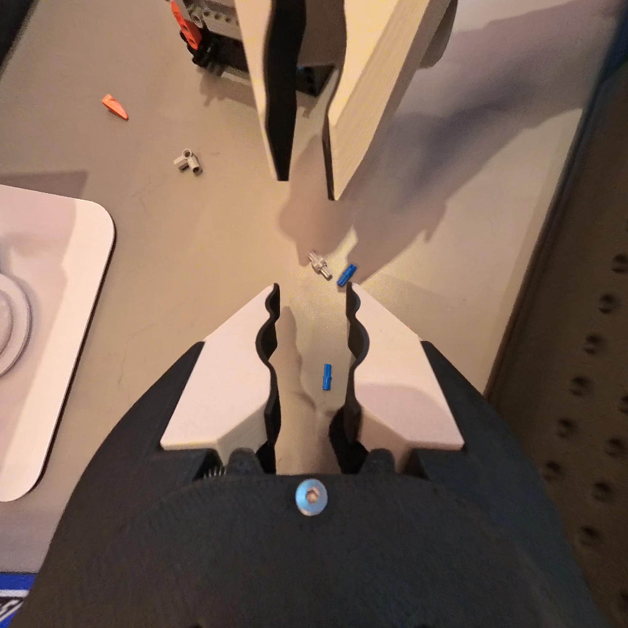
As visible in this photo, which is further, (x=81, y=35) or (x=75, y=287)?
(x=81, y=35)

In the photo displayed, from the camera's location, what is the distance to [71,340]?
0.637 feet

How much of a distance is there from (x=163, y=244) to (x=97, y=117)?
0.130 metres

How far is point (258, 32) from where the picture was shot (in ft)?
0.280

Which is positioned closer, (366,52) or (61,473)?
(366,52)

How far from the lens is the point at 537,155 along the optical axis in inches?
6.54

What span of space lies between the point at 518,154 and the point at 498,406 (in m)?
0.157

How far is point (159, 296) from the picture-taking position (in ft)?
0.631

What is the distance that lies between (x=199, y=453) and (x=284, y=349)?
0.116m

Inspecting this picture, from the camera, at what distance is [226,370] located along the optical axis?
81 mm

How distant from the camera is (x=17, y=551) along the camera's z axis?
184 millimetres

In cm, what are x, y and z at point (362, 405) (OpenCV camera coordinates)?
(1.3, 2.5, 7.0)

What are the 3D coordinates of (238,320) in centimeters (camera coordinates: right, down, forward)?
(-3.0, 0.3, 10.4)

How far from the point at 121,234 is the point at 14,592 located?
9.46 inches

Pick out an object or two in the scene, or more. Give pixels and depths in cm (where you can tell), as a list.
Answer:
- grey table (203, 237): 19.3 cm
- grey angled connector (188, 162): 19.6 cm
- small grey pin (319, 265): 17.2 cm
- dark perforated board (577, 374): 13.2 cm
- part-built brick model (210, 34)

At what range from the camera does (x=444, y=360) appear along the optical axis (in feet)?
0.278

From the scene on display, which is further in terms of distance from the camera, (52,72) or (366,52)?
(52,72)

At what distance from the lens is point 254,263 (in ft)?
0.607
